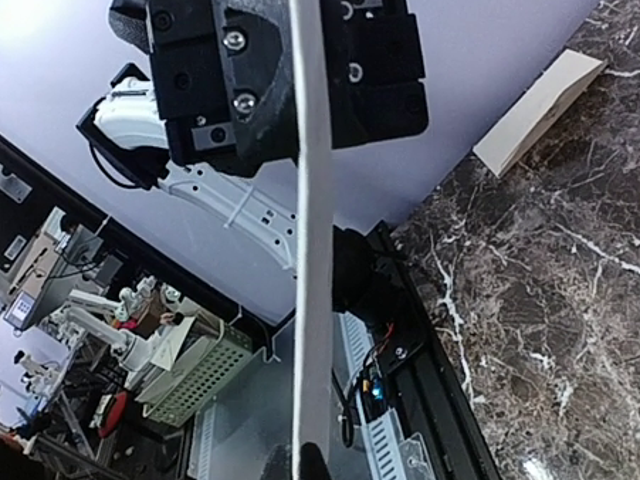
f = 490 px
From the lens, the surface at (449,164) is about 762 mm away.
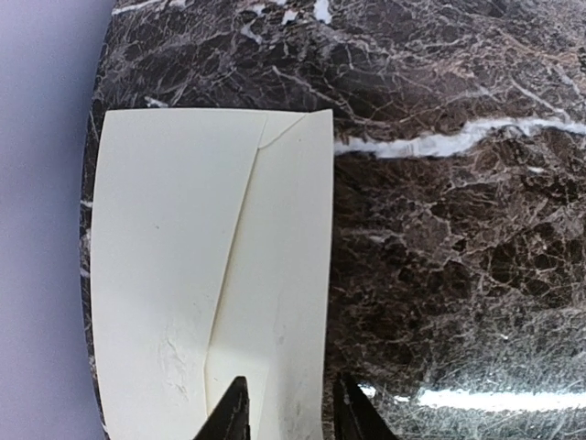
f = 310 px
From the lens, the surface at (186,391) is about 134 mm away.
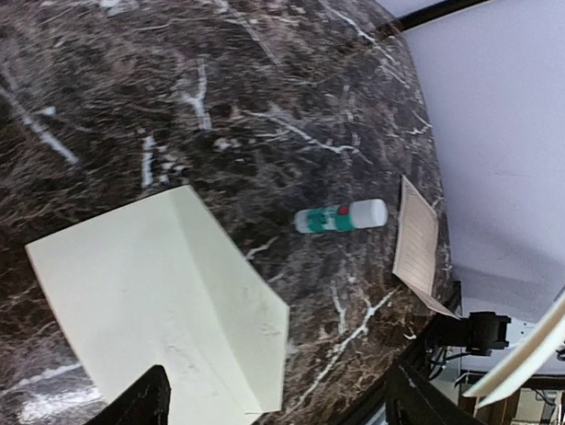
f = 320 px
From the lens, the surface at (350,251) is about 379 mm away.
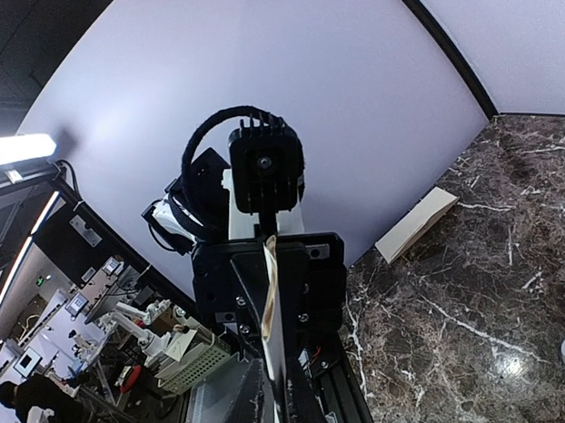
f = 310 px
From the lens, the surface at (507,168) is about 550 mm away.
